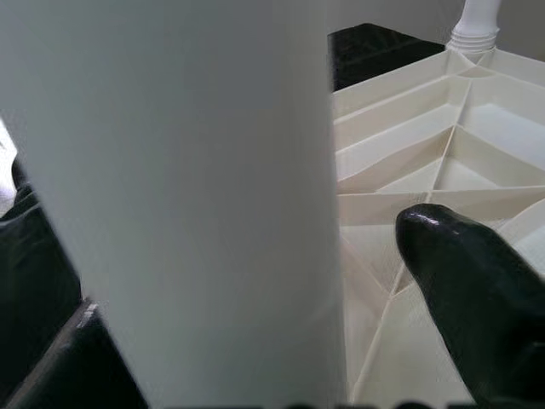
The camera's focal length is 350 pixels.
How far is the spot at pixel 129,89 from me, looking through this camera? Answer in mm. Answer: 48 mm
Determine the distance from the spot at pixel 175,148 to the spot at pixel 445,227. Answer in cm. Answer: 6.2 cm
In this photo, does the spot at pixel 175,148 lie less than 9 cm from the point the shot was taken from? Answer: yes
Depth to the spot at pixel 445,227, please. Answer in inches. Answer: 3.1 in
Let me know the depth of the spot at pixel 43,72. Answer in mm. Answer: 56 mm
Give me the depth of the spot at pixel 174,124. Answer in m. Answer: 0.047 m
